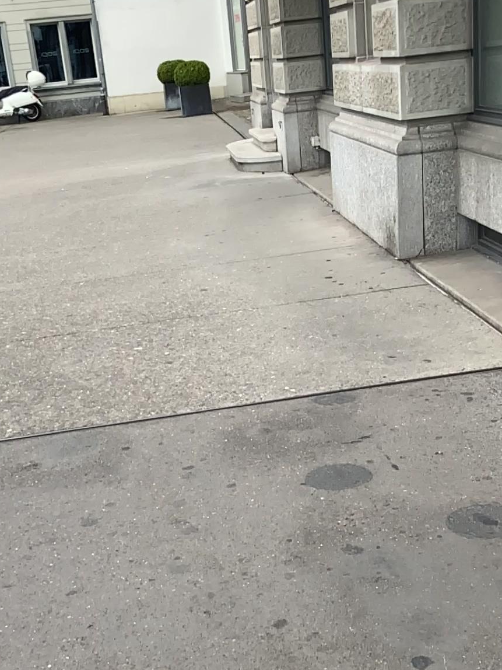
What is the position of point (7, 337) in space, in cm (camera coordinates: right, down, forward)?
(-118, 1, 450)

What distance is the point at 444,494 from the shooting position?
242cm

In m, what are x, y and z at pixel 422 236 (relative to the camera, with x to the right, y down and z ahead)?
(0.92, -0.53, 5.01)

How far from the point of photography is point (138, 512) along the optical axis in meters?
2.52

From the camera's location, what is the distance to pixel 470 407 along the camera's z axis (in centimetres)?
304

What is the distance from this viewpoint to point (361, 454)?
2.74 m

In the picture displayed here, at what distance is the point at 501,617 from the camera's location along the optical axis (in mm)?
1828

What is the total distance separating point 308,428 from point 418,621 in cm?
119

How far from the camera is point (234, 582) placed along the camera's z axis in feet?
6.83

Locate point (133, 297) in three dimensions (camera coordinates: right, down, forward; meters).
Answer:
(-0.62, -0.20, 4.96)

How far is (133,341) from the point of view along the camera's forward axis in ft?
13.8

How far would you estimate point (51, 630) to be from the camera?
1.95 meters

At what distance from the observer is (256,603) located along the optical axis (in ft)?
6.48
